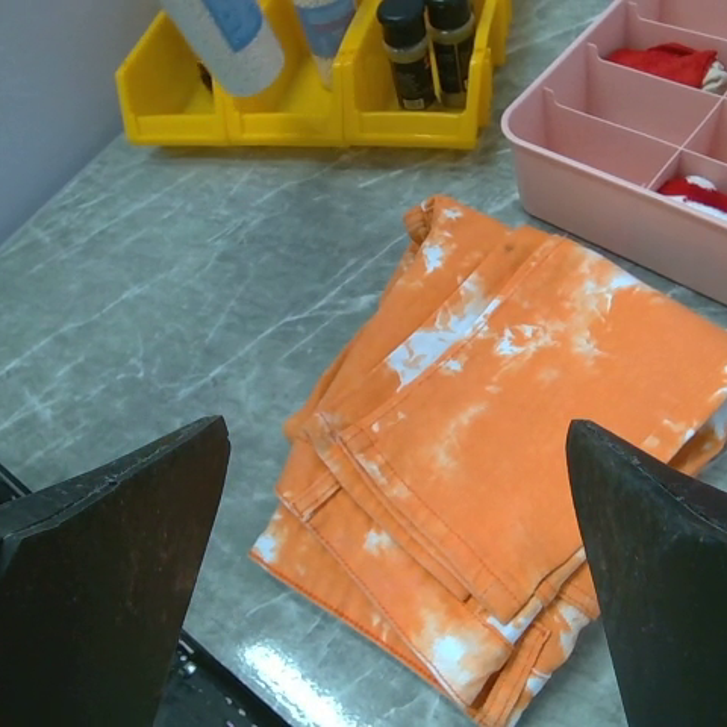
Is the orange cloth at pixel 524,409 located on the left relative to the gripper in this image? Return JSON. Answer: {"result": false}
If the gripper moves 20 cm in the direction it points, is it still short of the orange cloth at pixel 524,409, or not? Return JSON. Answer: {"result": false}
